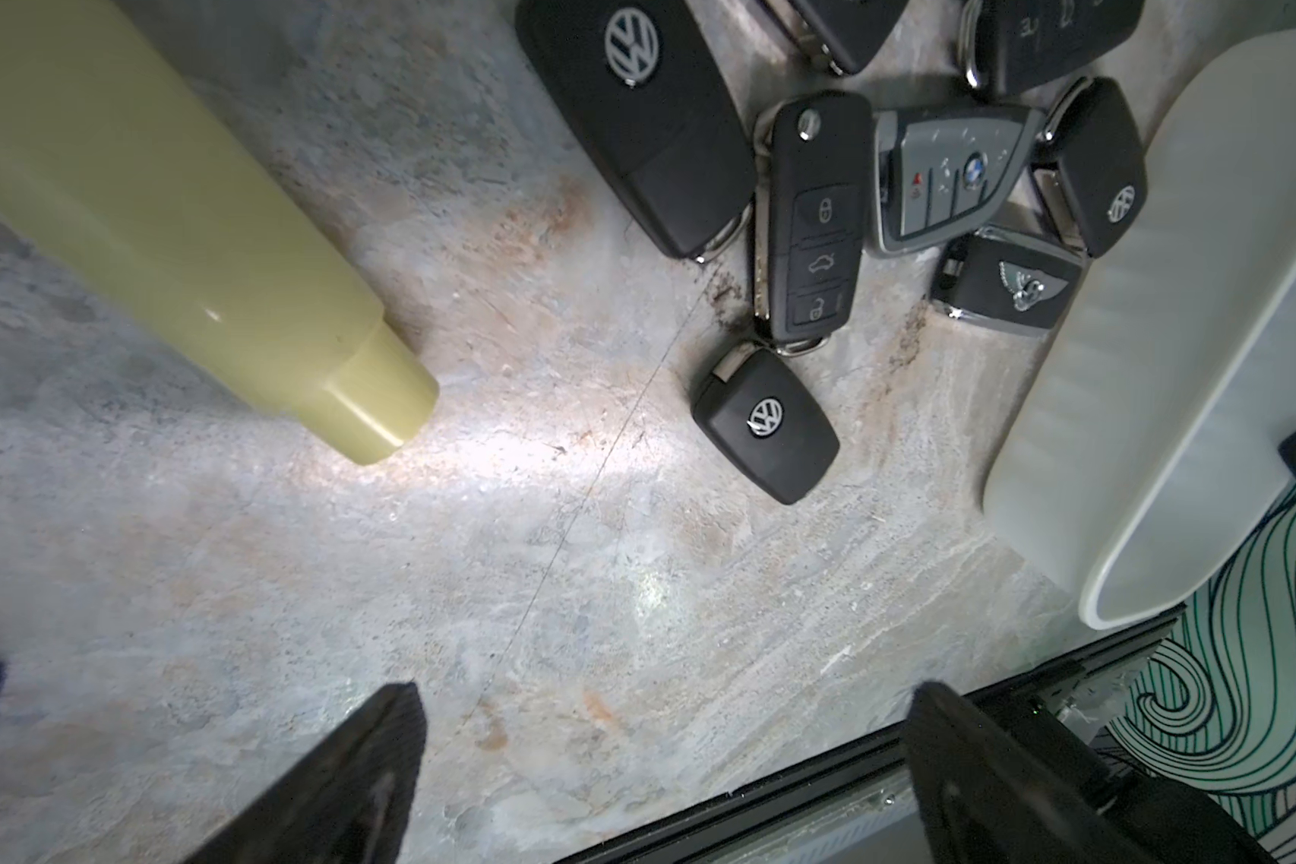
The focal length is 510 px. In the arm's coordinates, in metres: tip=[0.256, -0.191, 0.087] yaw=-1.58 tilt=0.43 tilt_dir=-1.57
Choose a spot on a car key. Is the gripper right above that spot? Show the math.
Car key: pixel (615, 49)
Spot straight below the gripper: (553, 480)
Gap right in the image ≈ 0.018 m
Gap up in the image ≈ 0.104 m
Image right, in the arm's axes = (cos(yaw), sin(yaw)) = (cos(-1.58), sin(-1.58)) = (-0.009, -1.000)
Image up, in the arm's axes = (-sin(yaw), cos(yaw)) = (1.000, -0.009)
Move = gap right * image right + gap up * image up = 0.018 * (-0.009, -1.000) + 0.104 * (1.000, -0.009) = (0.104, -0.019) m
Target = tip + move = (0.256, -0.191) + (0.104, -0.019) = (0.360, -0.210) m
Length of the move = sqrt(0.104^2 + (-0.019)^2) = 0.106 m
Lined up (within 0.02 m)? 0.106 >= 0.02, so no
